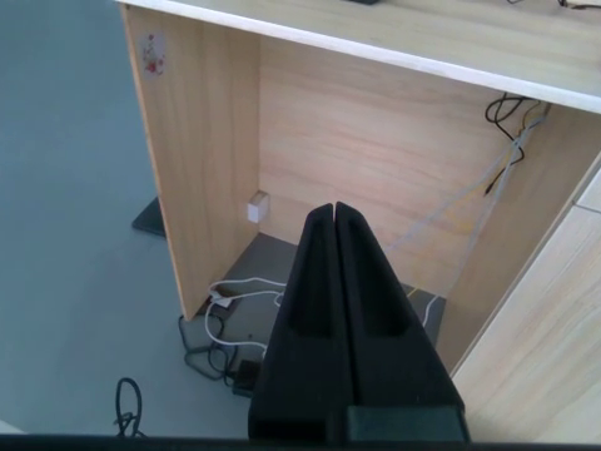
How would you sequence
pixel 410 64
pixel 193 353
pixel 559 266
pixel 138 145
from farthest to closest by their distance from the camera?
pixel 138 145
pixel 193 353
pixel 559 266
pixel 410 64

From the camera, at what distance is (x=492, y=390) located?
889 millimetres

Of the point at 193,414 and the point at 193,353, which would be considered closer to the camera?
the point at 193,414

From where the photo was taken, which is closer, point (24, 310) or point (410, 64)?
point (410, 64)

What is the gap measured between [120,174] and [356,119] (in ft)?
3.62

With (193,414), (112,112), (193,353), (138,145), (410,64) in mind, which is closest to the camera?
(410,64)

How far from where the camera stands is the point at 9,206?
5.354 ft

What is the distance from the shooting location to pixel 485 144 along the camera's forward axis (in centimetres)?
104.5

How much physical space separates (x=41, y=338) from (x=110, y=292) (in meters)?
0.23

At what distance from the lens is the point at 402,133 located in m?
1.12

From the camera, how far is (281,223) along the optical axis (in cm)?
150.5

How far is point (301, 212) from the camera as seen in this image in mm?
1426

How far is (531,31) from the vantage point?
0.66 meters

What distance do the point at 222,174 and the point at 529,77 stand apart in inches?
32.84

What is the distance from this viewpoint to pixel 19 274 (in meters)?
1.40

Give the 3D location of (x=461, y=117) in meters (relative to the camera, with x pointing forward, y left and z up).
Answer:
(1.028, -0.407, 0.270)

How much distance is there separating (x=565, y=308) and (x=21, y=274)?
1.55 metres

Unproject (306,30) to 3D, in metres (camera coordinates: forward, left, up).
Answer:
(0.585, -0.011, 0.272)

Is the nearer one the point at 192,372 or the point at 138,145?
the point at 192,372

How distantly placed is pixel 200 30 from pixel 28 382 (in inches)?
40.79

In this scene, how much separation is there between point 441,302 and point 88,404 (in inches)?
42.98

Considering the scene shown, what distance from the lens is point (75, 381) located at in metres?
1.16

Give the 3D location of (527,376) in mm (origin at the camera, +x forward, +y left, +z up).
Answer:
(821, -463, -305)
